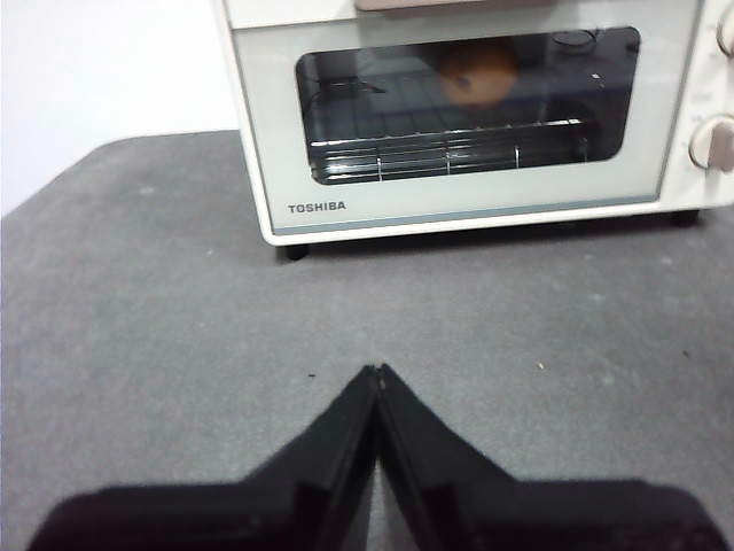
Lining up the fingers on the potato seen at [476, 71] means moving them 0.064 m right and 0.077 m up.
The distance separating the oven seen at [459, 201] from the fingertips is 0.282 m.
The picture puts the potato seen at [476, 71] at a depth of 0.338 m.
